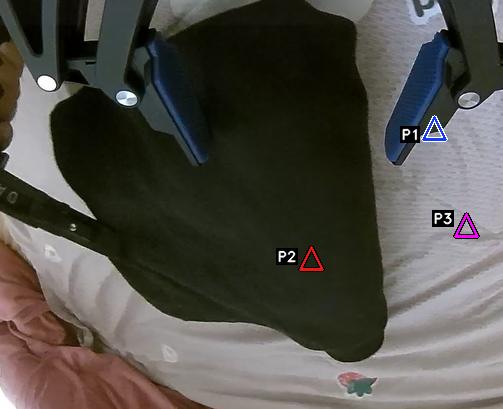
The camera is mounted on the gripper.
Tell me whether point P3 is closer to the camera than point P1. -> nope
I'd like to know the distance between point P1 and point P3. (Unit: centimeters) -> 13.3 cm
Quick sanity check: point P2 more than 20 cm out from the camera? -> nope
